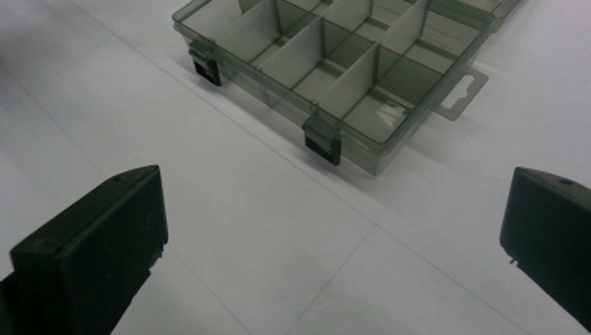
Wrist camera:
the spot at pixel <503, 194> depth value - 20.3 cm
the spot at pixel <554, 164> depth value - 20.8 cm
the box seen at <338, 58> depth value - 26.0 cm
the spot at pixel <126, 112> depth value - 27.7 cm
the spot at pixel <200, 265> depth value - 20.9 cm
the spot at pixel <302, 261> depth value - 20.1 cm
